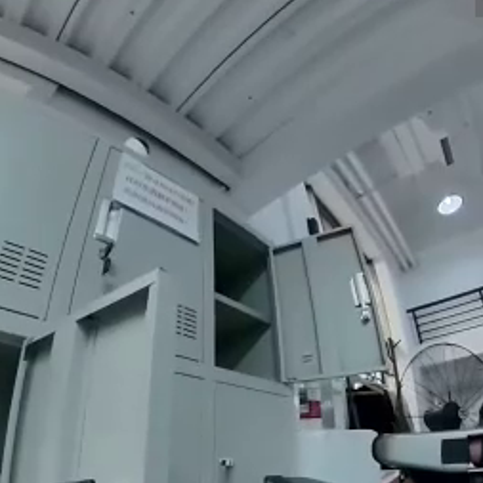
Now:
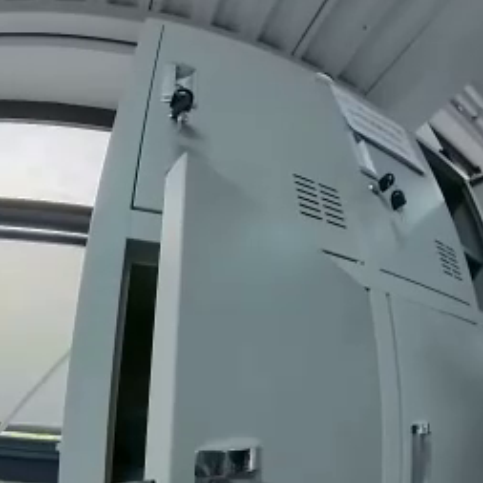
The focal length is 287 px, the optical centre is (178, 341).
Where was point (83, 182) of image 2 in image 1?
out of view
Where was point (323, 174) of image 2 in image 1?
[40, 241]
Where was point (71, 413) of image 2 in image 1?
out of view
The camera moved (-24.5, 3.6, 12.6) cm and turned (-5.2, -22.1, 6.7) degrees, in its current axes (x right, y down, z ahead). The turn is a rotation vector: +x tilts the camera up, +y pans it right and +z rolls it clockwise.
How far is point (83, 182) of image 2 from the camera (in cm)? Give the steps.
In image 1: out of view, so can't triangulate
Depth by eye: about 111.5 cm
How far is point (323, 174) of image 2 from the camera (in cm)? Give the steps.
In image 1: (40, 241)
Lens distortion: too large to triangulate
Depth by eye: about 30.8 cm
